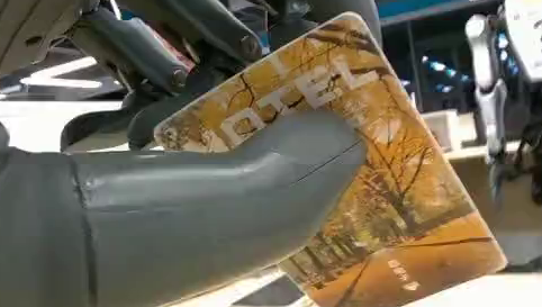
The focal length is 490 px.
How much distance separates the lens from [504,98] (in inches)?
74.76

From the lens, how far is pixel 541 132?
1.79 meters

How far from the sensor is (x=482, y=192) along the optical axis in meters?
2.82

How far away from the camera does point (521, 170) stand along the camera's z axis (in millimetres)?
1971
